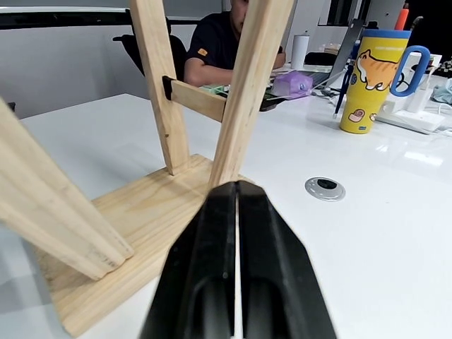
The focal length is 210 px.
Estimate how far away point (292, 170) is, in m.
0.376
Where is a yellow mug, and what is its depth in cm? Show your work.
Position in the image: (383, 53)
Edges: (352, 74), (414, 91)
Apparent size = sqrt((414 - 352)^2 + (91 - 74)^2) = 64 px
True size: about 13.5 cm
Distance from the camera = focal length * true size / apparent size = 210 * 13.5 / 64 = 44.3 cm
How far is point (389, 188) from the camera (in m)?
0.333
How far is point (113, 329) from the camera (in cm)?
17.5
